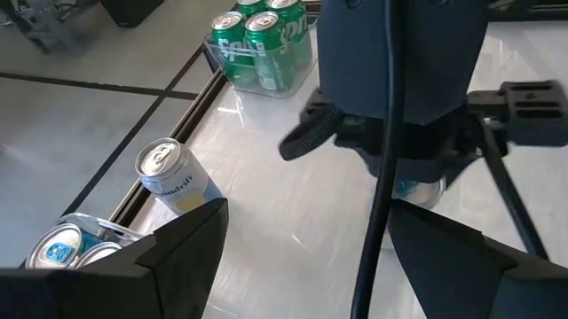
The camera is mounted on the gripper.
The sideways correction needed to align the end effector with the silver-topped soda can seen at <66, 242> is 22 centimeters to the left.
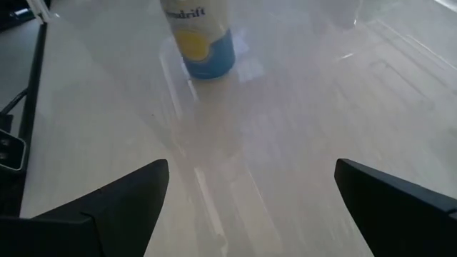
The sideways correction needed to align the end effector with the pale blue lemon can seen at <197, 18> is 5 centimeters to the left.
